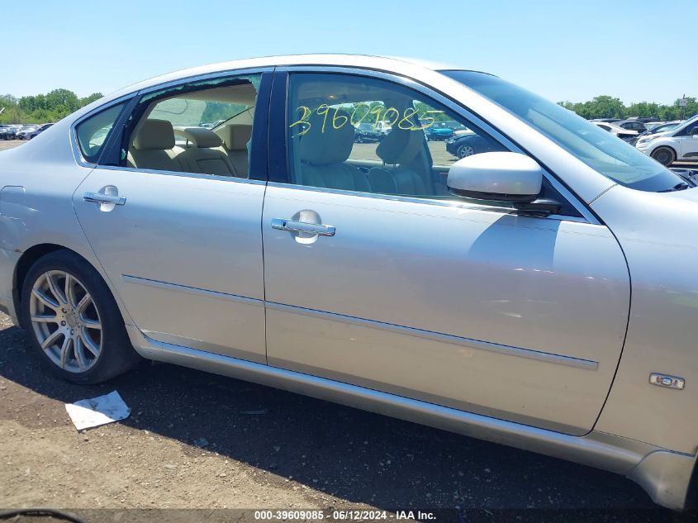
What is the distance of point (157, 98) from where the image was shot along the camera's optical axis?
2.89 meters

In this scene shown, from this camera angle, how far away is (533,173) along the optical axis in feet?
6.05

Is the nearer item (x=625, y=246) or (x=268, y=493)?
(x=625, y=246)

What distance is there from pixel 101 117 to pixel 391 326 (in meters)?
2.04

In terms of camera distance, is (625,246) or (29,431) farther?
(29,431)

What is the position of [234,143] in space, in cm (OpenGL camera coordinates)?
(-84, 86, -396)

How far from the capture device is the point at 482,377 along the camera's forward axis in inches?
79.4

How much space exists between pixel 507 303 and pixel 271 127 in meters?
1.31

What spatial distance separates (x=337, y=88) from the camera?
2447 millimetres

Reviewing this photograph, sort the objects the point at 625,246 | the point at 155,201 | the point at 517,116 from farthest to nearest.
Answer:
the point at 155,201 → the point at 517,116 → the point at 625,246

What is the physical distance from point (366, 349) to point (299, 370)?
392 millimetres

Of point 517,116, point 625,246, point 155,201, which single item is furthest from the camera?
point 155,201

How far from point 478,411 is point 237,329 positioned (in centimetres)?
113

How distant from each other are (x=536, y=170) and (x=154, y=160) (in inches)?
81.8

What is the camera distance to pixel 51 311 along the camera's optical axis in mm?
3111

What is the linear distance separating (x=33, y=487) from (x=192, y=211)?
1.33 meters

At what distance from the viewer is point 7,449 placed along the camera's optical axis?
249 cm

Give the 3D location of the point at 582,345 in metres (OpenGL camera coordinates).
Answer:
(0.79, -0.29, -1.83)

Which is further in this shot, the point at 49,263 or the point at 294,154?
the point at 49,263

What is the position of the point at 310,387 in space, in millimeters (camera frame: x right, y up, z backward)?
(-174, -562, -2424)

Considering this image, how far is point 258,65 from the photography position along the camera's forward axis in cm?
258

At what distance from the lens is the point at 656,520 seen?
2.10 metres

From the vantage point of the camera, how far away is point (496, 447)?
2576 mm
